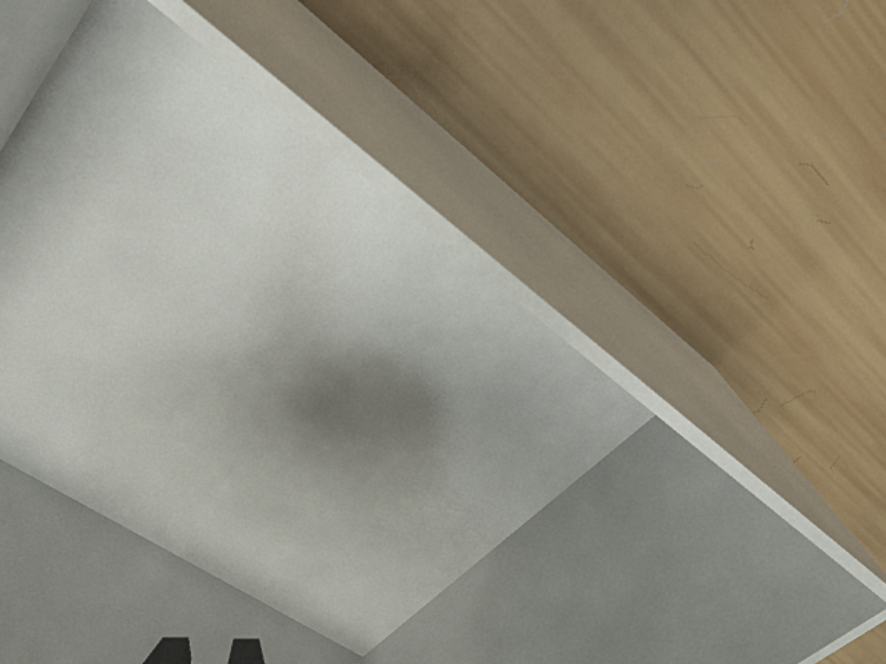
The separation between the fingertips and the bin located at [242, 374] measures 9.6 centimeters.
Depth aside, aligning with pixel [478, 318] needs a move of 5.8 centimeters right and 1.4 centimeters up.
In the left-right direction, pixel [386, 97] is displaced from the claw by 3.1 centimeters right.
Going by the hand-eye camera, the hand must shift toward pixel [386, 97] up.
Ignoring sideways offset, pixel [478, 318] is ahead of the fingertips along the tool axis by 9.6 centimeters.
